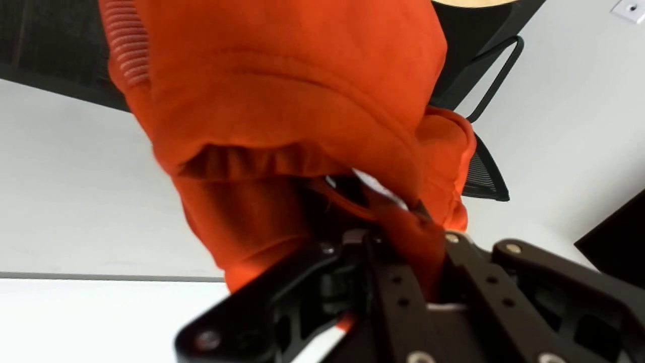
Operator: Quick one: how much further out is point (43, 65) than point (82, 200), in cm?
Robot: 22.8
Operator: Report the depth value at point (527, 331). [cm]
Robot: 7.7
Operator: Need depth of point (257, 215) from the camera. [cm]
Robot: 14.3
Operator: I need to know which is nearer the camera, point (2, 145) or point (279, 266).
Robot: point (279, 266)
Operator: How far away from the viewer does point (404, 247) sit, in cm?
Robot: 12.0
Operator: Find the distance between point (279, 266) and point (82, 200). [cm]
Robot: 113.9
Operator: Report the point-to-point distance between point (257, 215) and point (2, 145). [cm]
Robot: 126.5
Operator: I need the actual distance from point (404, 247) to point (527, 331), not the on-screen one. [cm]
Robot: 4.7
